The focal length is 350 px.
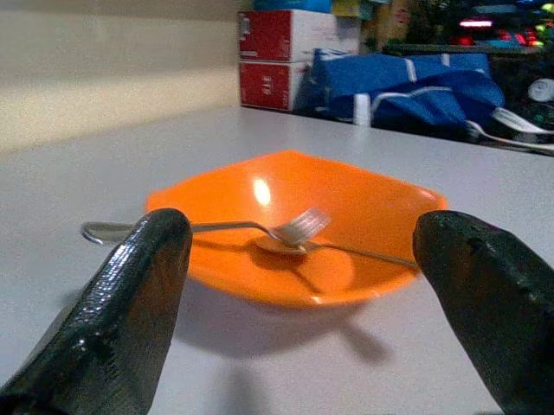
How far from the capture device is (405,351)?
0.659ft

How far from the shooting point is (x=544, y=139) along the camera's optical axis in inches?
22.81

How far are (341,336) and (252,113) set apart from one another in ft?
2.053

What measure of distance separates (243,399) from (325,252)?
0.122 metres

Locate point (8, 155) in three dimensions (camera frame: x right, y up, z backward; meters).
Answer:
(-0.398, 0.073, -0.517)

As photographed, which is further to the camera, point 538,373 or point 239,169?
point 239,169

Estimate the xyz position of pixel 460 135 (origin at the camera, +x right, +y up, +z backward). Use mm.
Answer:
(338, 126, -631)

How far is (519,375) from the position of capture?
0.208 ft

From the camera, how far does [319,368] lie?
0.191 m

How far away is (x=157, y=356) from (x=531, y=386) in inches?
2.85

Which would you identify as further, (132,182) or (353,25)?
(353,25)

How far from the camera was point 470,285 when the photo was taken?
75mm

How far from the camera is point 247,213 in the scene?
0.954 ft

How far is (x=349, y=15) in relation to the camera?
0.833 metres

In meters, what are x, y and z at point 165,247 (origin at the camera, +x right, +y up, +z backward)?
(-0.025, -0.010, -0.078)

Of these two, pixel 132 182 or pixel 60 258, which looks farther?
pixel 132 182

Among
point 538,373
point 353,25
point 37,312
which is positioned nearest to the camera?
point 538,373

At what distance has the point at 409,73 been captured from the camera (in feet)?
2.052

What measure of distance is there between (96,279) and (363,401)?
159 mm

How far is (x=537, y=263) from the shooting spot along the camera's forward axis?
0.214 feet

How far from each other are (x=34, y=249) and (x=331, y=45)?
797 mm

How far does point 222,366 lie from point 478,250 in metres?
0.162

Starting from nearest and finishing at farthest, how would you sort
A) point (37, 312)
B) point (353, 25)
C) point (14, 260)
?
1. point (37, 312)
2. point (14, 260)
3. point (353, 25)
